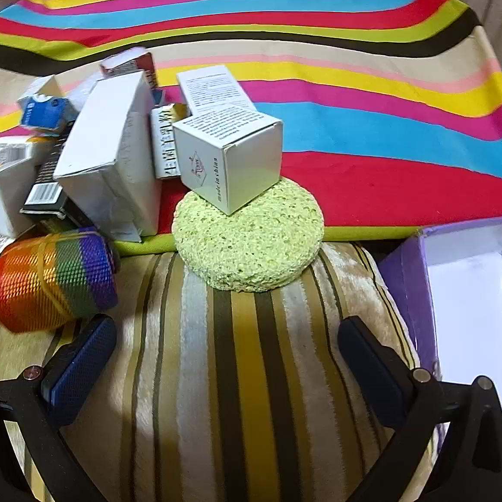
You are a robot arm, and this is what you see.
[request] how wide is the white carton at [230, 148], more than 10 cm? (yes/no)
[reply] no
[request] If I'm looking through this camera, how far away is the white carton at [230, 148]? I need it in centimetres. Reply in plain English.
[reply] It's roughly 10 cm from the lens.
[request] Please compute the straight-line distance between the round green sponge at [258, 247] and the white carton at [230, 148]. I need it in centimetres. Reply in plain English.
[reply] 5 cm
